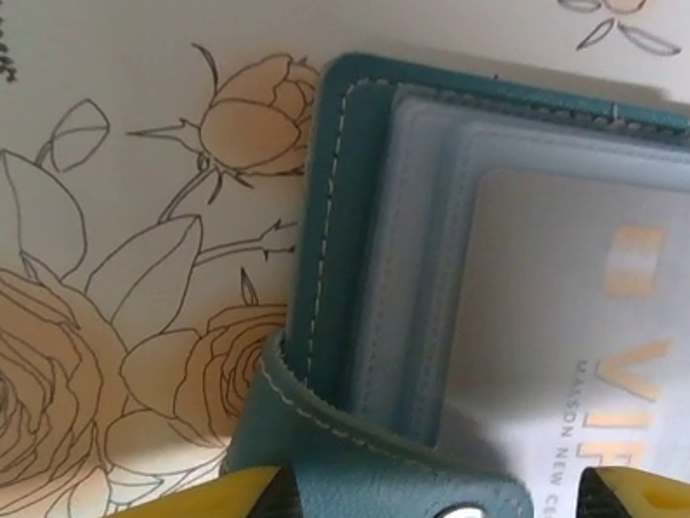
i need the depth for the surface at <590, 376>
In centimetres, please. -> 10.2 cm or so.
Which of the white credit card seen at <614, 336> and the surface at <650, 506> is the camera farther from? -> The white credit card seen at <614, 336> is further.
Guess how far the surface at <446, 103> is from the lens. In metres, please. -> It's about 0.092 m away.
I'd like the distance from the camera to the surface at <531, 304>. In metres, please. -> Around 0.098 m.
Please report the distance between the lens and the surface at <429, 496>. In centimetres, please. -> It's about 9.3 cm away.
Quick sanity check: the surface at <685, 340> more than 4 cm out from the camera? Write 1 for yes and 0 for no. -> 1
